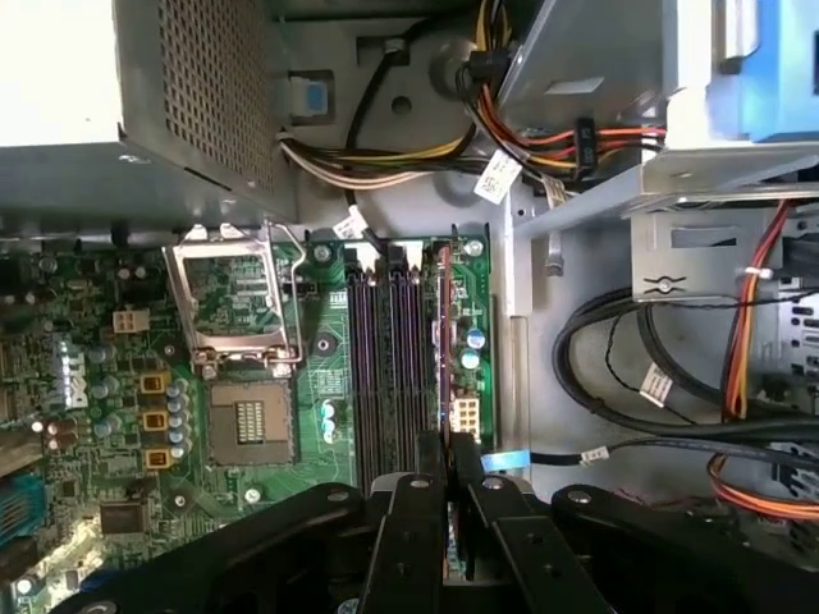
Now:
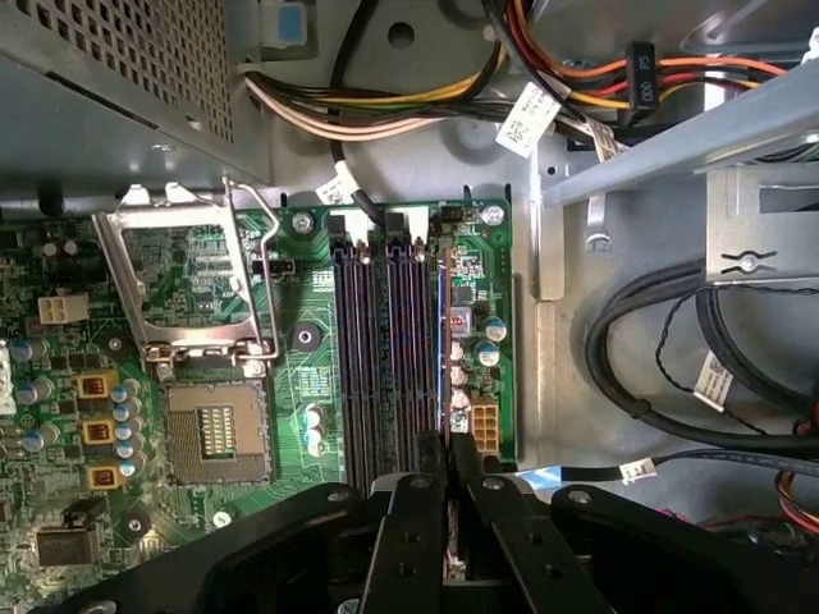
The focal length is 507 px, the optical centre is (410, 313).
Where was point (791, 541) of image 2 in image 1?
[716, 511]
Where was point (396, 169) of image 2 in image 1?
[397, 211]
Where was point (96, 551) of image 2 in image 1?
[148, 523]
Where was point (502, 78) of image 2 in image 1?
[482, 139]
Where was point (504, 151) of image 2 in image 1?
[481, 198]
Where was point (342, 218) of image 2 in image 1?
[354, 250]
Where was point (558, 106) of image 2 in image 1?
[520, 167]
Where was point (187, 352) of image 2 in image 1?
[228, 356]
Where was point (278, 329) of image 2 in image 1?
[302, 338]
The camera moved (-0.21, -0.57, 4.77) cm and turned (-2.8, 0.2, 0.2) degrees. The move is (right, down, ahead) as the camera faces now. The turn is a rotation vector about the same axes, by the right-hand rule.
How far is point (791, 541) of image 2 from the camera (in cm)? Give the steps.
In image 1: (716, 511)
Lens distortion: small
Corrected for the turn = (716, 511) rotated by (2.8, -0.2, -0.2) degrees = (709, 482)
Shift in x = 709 - 791 = -82 px
Pixels from centre = 709 - 410 = 299 px
Depth = (focal length · move right - pixels from centre · move ahead) / shift = (507 · (-0.21) - 299 · 4.77) / (-82) = (-106.47 - 1426.23) / (-82) = -1532.7 / (-82) = 18.7 cm
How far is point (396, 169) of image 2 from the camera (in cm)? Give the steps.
In image 1: (397, 211)
Lens distortion: small
Corrected for the turn = (397, 211) rotated by (2.8, -0.2, -0.2) degrees = (395, 185)
Shift in y = 185 - 169 = 16 px
Pixels from centre = 185 - 313 = -128 px
Depth = (focal length · move down - pixels from centre · move ahead) / shift = (507 · (-0.57) - (-128) · 4.77) / 16 = (-288.99 - (-610.56)) / 16 = 321.57 / 16 = 20.1 cm
